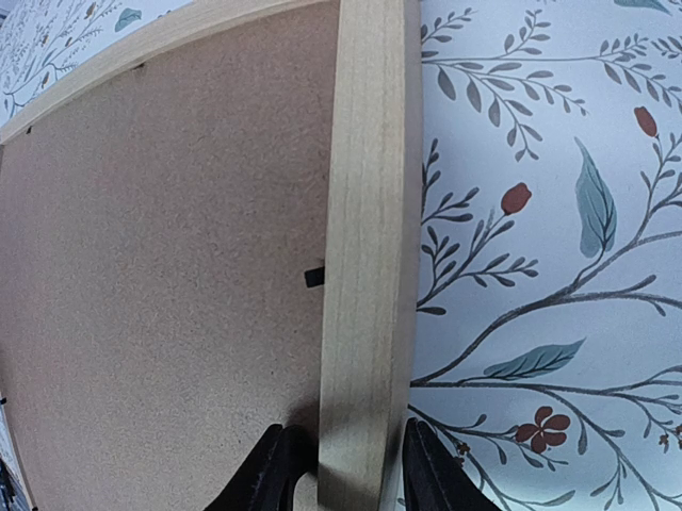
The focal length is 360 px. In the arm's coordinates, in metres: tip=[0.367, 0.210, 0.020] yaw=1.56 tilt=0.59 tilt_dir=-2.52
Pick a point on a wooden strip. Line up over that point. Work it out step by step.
Wooden strip: at (368, 267)
Where the gripper would land: (348, 439)
Offset right in the image ≈ 0.009 m
Offset up in the image ≈ 0.048 m
Image right, in the arm's axes = (cos(yaw), sin(yaw)) = (cos(1.56), sin(1.56)) = (0.011, 1.000)
Image up, in the arm's axes = (-sin(yaw), cos(yaw)) = (-1.000, 0.011)
Move = offset right * image right + offset up * image up = 0.009 * (0.011, 1.000) + 0.048 * (-1.000, 0.011) = (-0.048, 0.010) m
Goal = tip + move = (0.367, 0.210) + (-0.048, 0.010) = (0.319, 0.220) m
Length of the move = sqrt((-0.048)^2 + 0.010^2) = 0.049 m
Already lined up (within 0.02 m)? 0.049 >= 0.02, so no
